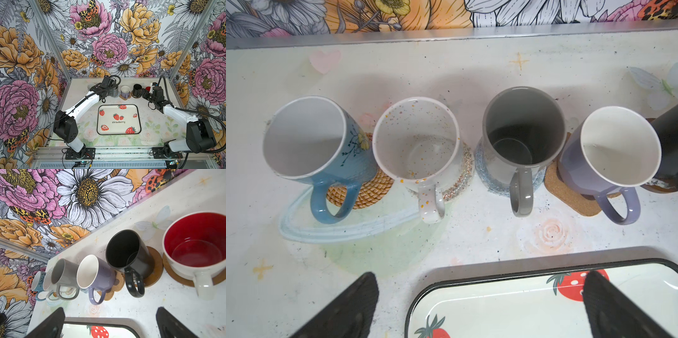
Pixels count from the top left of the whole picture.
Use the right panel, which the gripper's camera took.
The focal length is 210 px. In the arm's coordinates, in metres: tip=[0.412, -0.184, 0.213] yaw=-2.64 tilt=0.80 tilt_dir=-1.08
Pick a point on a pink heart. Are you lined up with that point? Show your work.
Pink heart: pixel (324, 60)
Spot straight below the gripper: (477, 258)
Offset right in the picture ≈ -0.262 m
Offset up in the picture ≈ 0.296 m
Picture right, in the arm's axes = (cos(yaw), sin(yaw)) = (cos(-2.64), sin(-2.64)) = (-0.877, -0.481)
Picture up, in the arm's axes = (-sin(yaw), cos(yaw)) = (0.481, -0.877)
Move = offset right · picture right + offset up · picture up = -0.262 · (-0.877, -0.481) + 0.296 · (0.481, -0.877) = (0.372, -0.134) m
Goal = tip + move = (0.412, -0.184) + (0.372, -0.134) = (0.784, -0.318) m
Length of the move = √(0.372² + (-0.134)²) = 0.395 m
Lined up (within 0.02 m)? 0.395 ≥ 0.02, so no
